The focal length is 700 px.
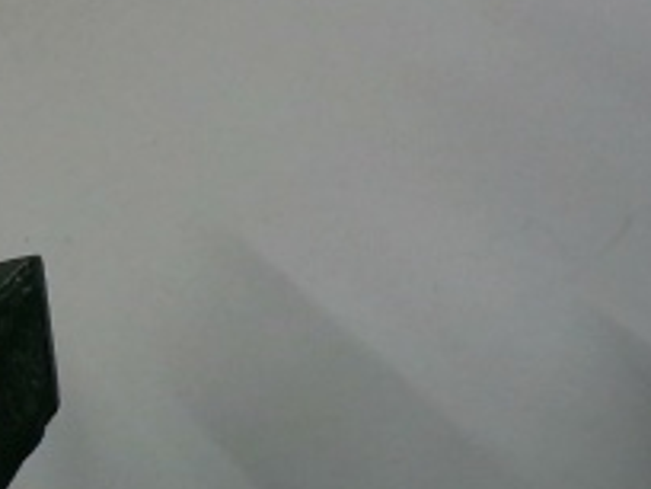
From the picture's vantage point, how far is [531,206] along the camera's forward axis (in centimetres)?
12.9

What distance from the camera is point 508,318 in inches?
4.75

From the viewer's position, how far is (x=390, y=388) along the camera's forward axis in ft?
0.387

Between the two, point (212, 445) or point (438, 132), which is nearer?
point (212, 445)

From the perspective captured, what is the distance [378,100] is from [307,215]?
30mm

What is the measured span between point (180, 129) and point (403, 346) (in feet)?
0.222

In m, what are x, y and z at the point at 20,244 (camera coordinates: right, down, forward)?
(-0.062, 0.000, 0.141)

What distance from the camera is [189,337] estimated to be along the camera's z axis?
0.127 metres

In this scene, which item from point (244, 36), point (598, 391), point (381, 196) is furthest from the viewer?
point (244, 36)

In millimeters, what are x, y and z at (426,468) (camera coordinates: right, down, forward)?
(16, 36, 111)

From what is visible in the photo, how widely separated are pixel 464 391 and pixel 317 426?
25mm

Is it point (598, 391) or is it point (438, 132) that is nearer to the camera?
point (598, 391)

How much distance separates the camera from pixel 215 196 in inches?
5.51

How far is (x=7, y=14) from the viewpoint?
173 millimetres

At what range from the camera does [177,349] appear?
0.126 metres

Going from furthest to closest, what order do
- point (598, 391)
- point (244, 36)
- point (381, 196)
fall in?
point (244, 36)
point (381, 196)
point (598, 391)

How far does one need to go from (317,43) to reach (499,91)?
4.2cm

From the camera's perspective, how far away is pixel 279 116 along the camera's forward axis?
0.147m

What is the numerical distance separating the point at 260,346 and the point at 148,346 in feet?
0.069

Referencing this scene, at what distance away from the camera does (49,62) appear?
0.163 m

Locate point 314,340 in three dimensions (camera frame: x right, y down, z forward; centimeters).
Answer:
(-0.2, 1.7, 12.4)

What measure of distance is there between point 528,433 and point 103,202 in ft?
0.304
